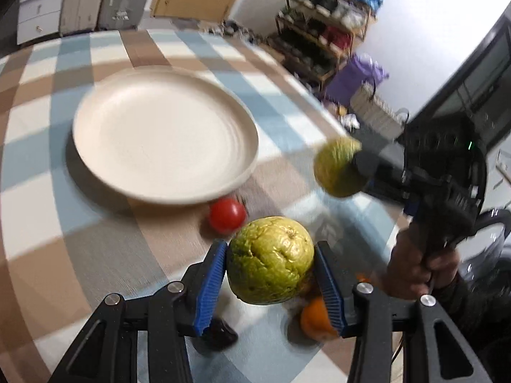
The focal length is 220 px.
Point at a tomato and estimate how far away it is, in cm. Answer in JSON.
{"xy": [226, 216], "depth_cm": 16.7}
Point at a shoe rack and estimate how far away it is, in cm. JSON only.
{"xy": [357, 34], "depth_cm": 121.0}
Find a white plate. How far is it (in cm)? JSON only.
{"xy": [163, 135], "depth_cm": 20.7}
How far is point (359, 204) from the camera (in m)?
0.314
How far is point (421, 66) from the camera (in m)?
1.149
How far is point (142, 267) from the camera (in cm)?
13.4
